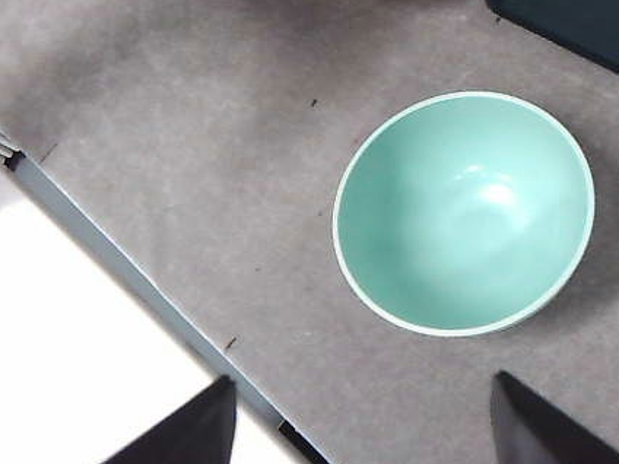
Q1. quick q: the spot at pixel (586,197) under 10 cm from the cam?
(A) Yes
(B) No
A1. (B)

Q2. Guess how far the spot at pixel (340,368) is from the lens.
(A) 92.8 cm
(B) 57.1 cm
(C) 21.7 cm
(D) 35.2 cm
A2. (D)

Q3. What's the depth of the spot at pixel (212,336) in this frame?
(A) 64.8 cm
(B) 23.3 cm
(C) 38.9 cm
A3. (C)

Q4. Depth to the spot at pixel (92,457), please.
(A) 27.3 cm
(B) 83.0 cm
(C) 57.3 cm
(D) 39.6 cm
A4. (D)

